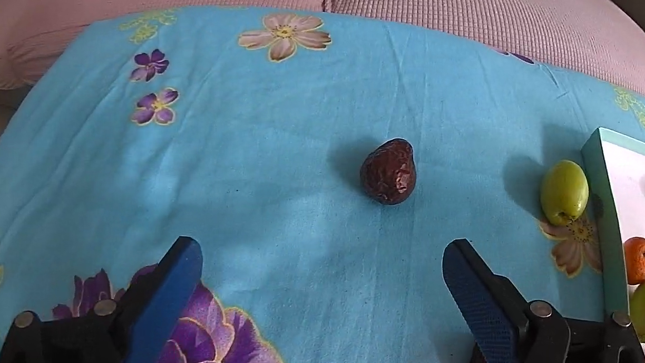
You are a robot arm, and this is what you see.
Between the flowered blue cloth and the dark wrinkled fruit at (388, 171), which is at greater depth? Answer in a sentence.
The flowered blue cloth is the more distant one.
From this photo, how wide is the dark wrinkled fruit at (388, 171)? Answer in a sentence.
My estimate is 1.3 in.
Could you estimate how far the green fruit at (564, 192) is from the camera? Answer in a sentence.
That's 6.7 in.
